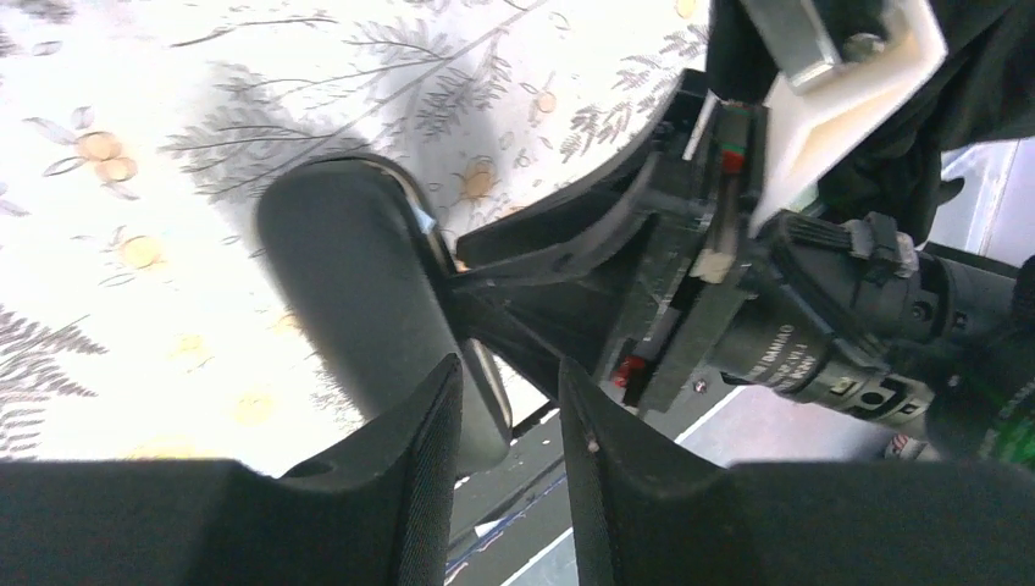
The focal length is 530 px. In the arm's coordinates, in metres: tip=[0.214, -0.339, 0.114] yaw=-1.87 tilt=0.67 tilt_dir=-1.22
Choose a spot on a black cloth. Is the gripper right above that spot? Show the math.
Black cloth: at (972, 106)
Where the gripper would land: (384, 245)
Offset right in the image ≈ 0.328 m
Offset up in the image ≈ 0.045 m
Image right, in the arm's axes = (cos(yaw), sin(yaw)) = (cos(-1.87), sin(-1.87)) = (-0.295, -0.956)
Image up, in the arm's axes = (-sin(yaw), cos(yaw)) = (0.956, -0.295)
Move = offset right · image right + offset up · image up = 0.328 · (-0.295, -0.956) + 0.045 · (0.956, -0.295) = (-0.054, -0.327) m
New position = tip + move = (0.214, -0.339) + (-0.054, -0.327) = (0.160, -0.666) m
Distance to move = √((-0.054)² + (-0.327)²) = 0.331 m
Lined up (within 0.02 m)? 0.331 ≥ 0.02, so no
